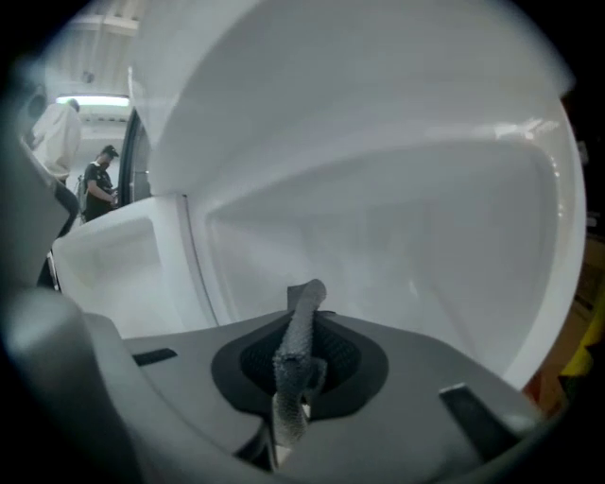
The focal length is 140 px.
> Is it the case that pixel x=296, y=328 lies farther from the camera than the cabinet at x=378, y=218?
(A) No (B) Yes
A
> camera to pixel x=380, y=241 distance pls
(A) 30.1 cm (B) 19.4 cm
B
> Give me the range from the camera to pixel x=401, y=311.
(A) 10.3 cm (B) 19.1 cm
B
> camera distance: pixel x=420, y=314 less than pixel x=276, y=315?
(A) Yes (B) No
B
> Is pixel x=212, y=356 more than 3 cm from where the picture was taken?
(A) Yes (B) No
A
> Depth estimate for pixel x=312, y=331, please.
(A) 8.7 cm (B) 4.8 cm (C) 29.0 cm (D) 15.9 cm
A
